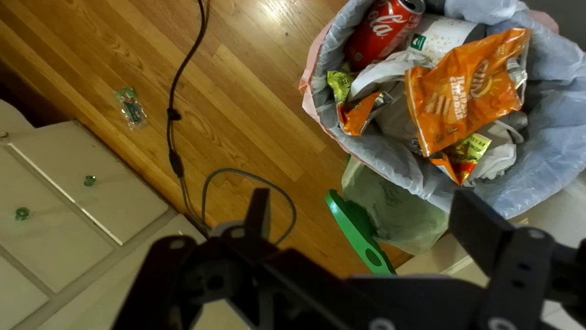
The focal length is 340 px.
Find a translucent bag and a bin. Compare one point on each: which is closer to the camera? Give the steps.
Translucent bag: at (393, 206), depth ≈ 81.5 cm
Bin: at (556, 123), depth ≈ 46.6 cm
Compare the depths: 46.6 < 81.5
Closer to the camera: bin
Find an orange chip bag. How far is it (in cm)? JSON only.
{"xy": [466, 90], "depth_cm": 42.0}
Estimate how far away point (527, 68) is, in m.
0.44
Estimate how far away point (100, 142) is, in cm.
124.9
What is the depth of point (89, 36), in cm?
112.2
